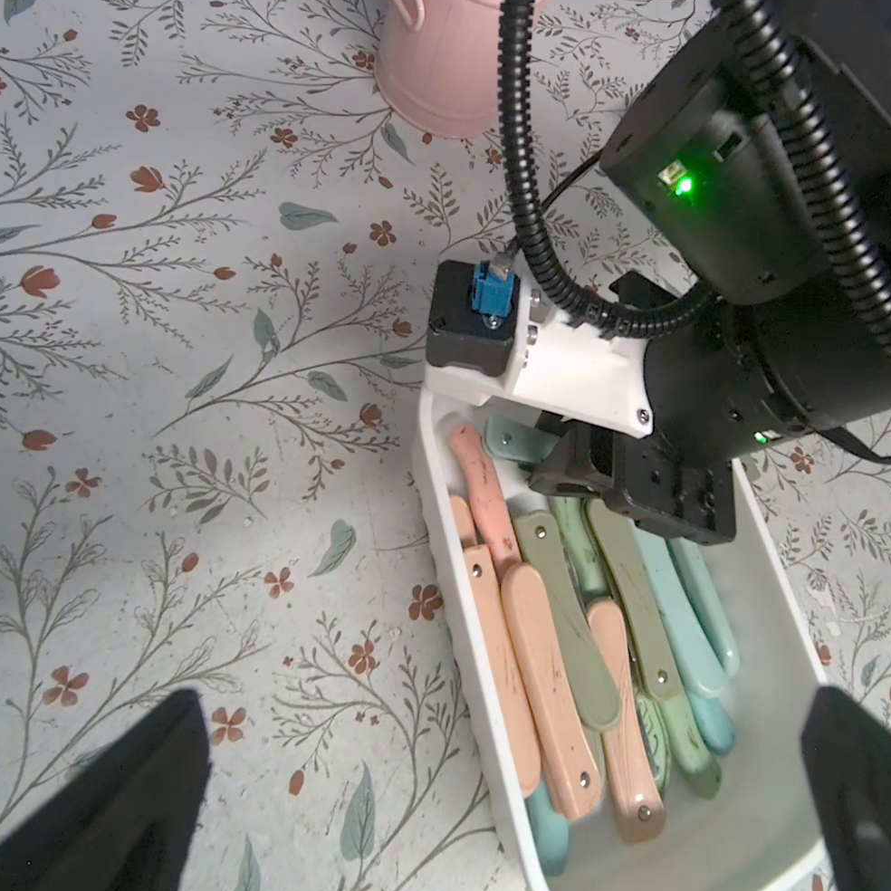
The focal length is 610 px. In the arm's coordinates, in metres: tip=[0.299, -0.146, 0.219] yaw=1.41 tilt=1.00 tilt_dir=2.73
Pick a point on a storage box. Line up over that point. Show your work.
Storage box: at (735, 850)
Going straight down, the gripper lands at: (335, 716)
Offset right in the picture ≈ 0.168 m
Offset up in the picture ≈ -0.048 m
Picture right, in the arm's axes = (cos(yaw), sin(yaw)) = (cos(1.41), sin(1.41)) = (0.160, 0.987)
Picture up, in the arm's axes = (-sin(yaw), cos(yaw)) = (-0.987, 0.160)
Move = offset right × picture right + offset up × picture up = 0.168 × (0.160, 0.987) + (-0.048) × (-0.987, 0.160) = (0.074, 0.158) m
New position = tip + move = (0.299, -0.146) + (0.074, 0.158) = (0.373, 0.012) m
Length of the move = √(0.074² + 0.158²) = 0.174 m
Lined up to begin with (within 0.02 m)? 0.174 ≥ 0.02, so no
